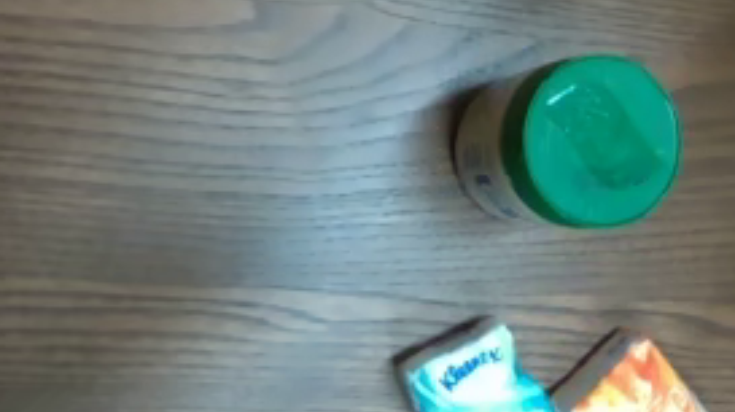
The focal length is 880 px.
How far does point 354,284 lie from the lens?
15.31 inches

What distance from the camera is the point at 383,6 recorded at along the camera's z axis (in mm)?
390

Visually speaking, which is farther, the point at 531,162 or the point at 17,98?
the point at 17,98

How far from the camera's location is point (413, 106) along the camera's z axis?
1.289ft

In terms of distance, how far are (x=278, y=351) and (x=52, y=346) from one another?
0.299ft

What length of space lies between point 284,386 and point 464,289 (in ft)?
0.298

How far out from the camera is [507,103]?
332 mm

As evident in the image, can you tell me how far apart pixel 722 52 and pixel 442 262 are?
178 millimetres

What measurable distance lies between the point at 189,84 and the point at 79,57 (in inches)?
1.76

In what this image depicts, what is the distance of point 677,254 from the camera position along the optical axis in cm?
42.0

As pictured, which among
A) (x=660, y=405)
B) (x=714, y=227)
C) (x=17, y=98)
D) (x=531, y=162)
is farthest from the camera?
(x=714, y=227)

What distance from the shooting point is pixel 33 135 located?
0.363 meters

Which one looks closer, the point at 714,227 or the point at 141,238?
the point at 141,238

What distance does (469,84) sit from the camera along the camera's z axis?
1.305 ft

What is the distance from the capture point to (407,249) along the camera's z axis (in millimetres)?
393

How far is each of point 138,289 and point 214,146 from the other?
67 millimetres

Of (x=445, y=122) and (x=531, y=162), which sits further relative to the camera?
(x=445, y=122)

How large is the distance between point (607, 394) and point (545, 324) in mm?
43

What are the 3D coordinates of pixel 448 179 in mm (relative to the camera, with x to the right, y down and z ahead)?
(37, -12, 396)

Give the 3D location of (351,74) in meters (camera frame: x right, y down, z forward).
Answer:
(-0.006, -0.058, 0.387)

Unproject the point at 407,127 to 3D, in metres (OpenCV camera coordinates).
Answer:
(0.019, -0.035, 0.392)

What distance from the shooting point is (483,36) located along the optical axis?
1.309 feet

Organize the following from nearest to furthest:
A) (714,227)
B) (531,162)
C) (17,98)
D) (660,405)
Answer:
(531,162) → (17,98) → (660,405) → (714,227)
